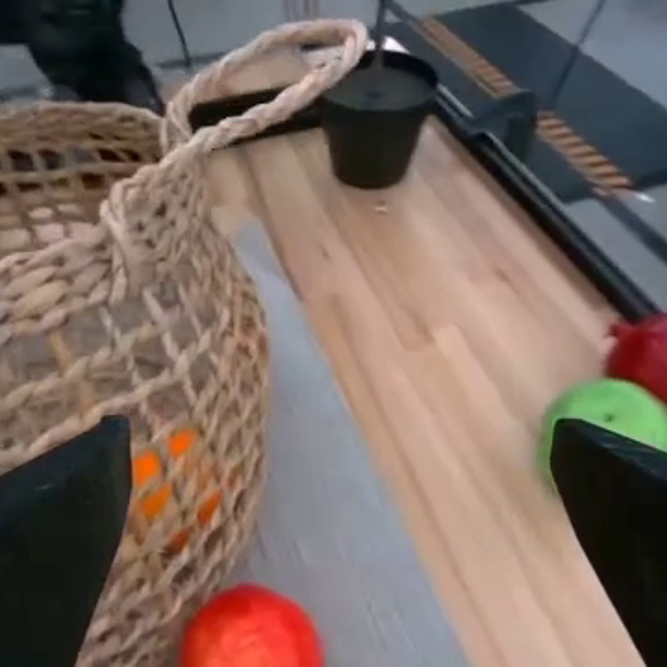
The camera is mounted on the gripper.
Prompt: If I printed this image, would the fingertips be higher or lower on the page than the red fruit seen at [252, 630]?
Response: The fingertips are higher in the image.

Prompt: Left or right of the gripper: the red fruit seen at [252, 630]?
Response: Pretty sure it's left.

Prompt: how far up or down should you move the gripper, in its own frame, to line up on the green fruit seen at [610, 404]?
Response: The up/down move of the end effector in its own frame that lines it up with the green fruit seen at [610, 404] is 10.5 centimetres down.

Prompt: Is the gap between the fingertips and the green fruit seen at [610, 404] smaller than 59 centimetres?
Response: yes

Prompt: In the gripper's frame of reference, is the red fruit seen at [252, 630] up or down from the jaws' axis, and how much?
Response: The red fruit seen at [252, 630] is 17.5 centimetres down.

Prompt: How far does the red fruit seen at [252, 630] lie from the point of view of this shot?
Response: Depth: 28.5 centimetres.

